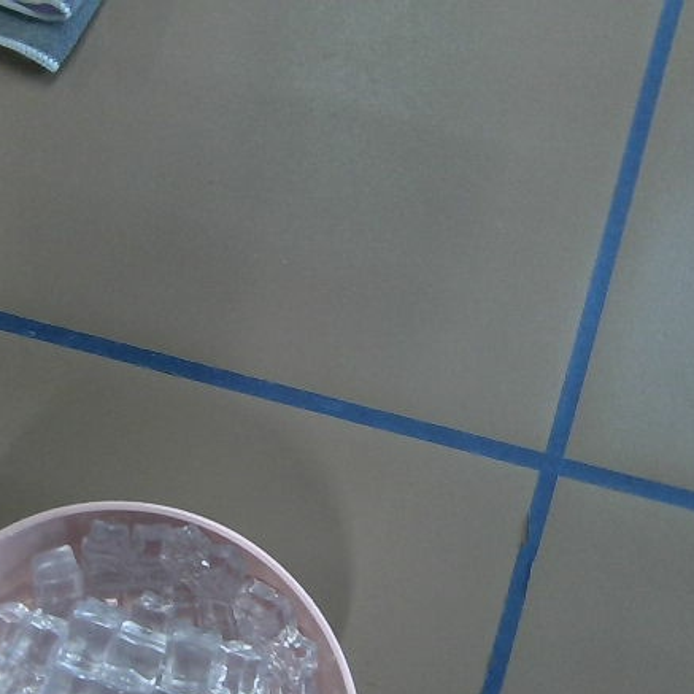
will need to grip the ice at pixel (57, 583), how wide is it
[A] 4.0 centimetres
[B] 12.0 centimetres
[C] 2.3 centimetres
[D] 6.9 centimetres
C
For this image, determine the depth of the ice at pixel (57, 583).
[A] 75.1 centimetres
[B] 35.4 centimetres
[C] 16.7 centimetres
B
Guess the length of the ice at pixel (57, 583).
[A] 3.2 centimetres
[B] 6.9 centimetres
A
